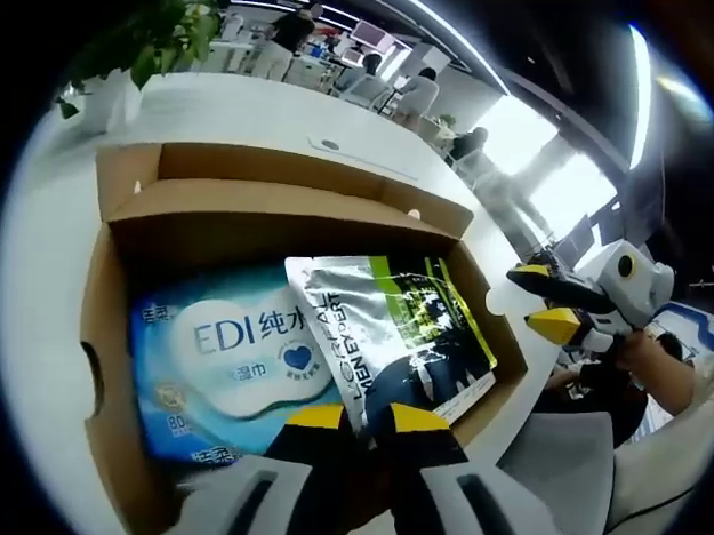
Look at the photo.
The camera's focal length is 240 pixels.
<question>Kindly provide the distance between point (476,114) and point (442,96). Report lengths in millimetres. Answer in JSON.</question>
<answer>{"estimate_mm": 784}</answer>
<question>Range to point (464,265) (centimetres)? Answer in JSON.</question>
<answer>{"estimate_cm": 23}</answer>
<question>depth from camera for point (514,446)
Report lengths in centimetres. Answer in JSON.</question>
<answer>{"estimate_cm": 23}</answer>
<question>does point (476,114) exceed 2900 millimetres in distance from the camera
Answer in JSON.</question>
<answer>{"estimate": true}</answer>
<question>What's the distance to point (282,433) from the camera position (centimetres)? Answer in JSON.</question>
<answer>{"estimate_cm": 7}</answer>
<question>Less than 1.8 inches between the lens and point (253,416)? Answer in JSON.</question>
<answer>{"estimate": false}</answer>
